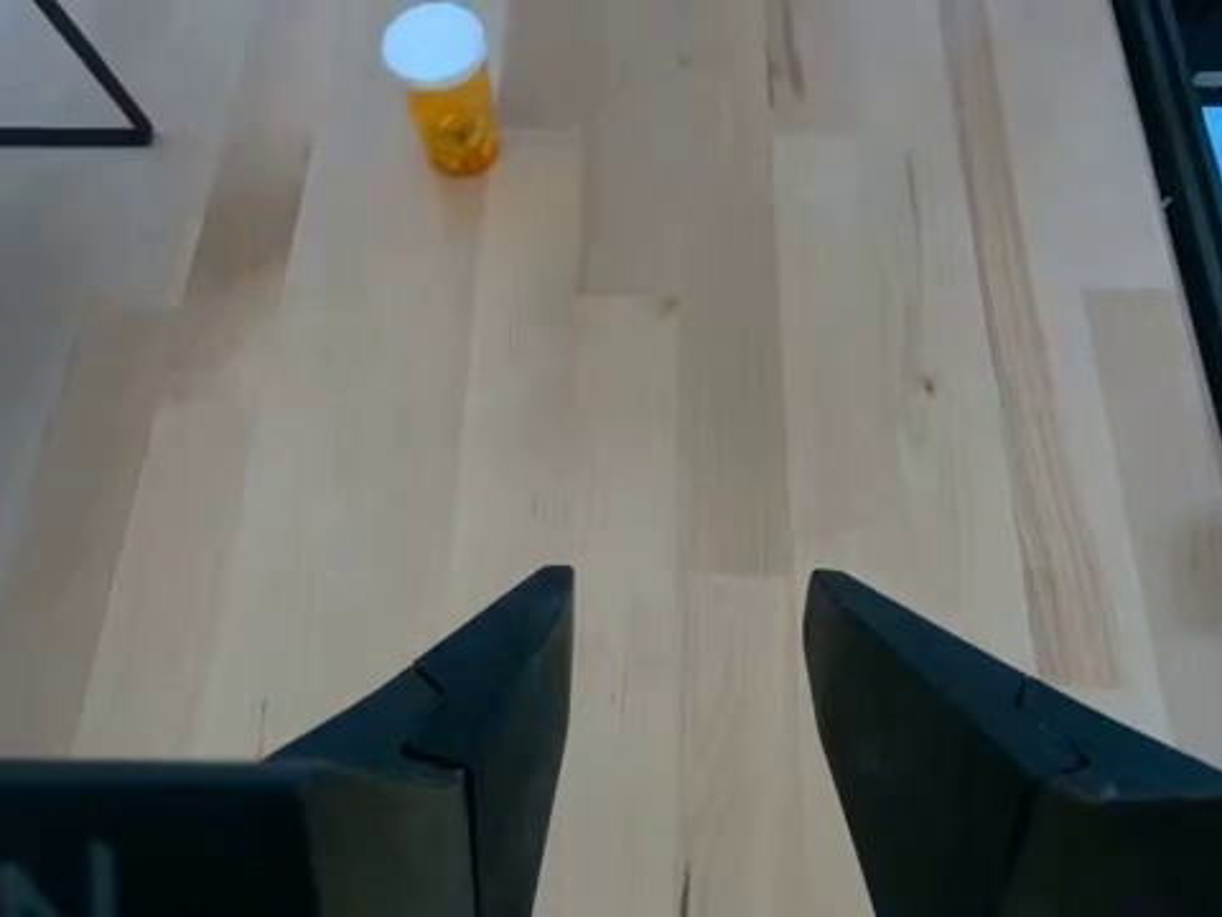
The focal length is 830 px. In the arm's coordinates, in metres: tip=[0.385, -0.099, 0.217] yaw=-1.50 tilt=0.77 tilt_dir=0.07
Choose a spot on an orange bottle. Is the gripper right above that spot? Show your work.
Orange bottle: pixel (434, 47)
Where the gripper would land: (653, 758)
Error right in the image ≈ -0.091 m
Error up in the image ≈ 0.285 m
Image right, in the arm's axes = (cos(yaw), sin(yaw)) = (cos(-1.50), sin(-1.50)) = (0.071, -0.997)
Image up, in the arm's axes = (-sin(yaw), cos(yaw)) = (0.997, 0.071)
Move = error right × image right + error up × image up = -0.091 × (0.071, -0.997) + 0.285 × (0.997, 0.071) = (0.278, 0.111) m
Target = tip + move = (0.385, -0.099) + (0.278, 0.111) = (0.663, 0.012) m
Length of the move = √(0.278² + 0.111²) = 0.299 m
Lined up (within 0.02 m)? 0.299 ≥ 0.02, so no
